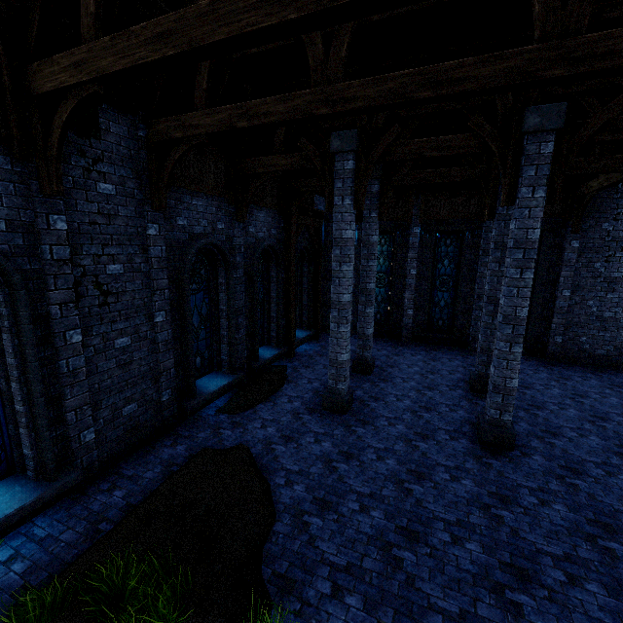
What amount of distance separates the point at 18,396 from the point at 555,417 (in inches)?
480

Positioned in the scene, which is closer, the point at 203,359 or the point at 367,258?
the point at 203,359

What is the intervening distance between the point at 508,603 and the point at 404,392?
20.1ft

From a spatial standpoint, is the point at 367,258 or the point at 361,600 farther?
the point at 367,258

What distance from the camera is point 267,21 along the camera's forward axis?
2.99 m

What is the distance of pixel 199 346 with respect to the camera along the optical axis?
9.08 metres

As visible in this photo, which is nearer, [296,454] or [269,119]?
[269,119]

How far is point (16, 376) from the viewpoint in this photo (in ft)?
15.8

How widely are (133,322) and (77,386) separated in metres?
1.57

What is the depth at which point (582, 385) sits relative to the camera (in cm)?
1084

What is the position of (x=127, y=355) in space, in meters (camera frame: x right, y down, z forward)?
(-3.88, 0.93, 6.56)

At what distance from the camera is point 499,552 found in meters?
4.79

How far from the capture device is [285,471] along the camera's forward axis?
6.45m

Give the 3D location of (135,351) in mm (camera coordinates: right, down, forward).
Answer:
(-3801, 874, 6738)

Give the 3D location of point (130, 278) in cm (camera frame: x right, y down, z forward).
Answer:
(-375, -68, 648)

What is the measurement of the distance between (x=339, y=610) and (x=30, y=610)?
3.53m

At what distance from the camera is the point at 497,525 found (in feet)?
17.3

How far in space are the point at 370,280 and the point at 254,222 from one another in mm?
4418

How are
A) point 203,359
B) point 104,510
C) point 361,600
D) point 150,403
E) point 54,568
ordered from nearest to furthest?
point 361,600 → point 54,568 → point 104,510 → point 150,403 → point 203,359

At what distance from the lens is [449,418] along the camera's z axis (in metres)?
8.61

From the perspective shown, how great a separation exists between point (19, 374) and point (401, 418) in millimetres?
8177

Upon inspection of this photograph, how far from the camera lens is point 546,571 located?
14.8ft

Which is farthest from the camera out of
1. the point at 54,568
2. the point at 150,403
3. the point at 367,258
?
the point at 367,258
